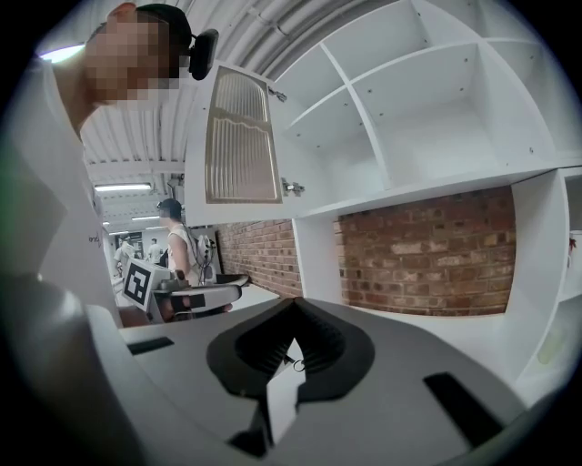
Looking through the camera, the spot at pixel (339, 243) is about 670 millimetres away.
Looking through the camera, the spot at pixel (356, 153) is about 484 millimetres away.
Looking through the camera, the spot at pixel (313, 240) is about 497 millimetres away.
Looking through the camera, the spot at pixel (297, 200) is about 455 millimetres away.
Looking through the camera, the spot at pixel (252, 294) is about 1146 millimetres away.
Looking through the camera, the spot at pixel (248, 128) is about 355 millimetres away.
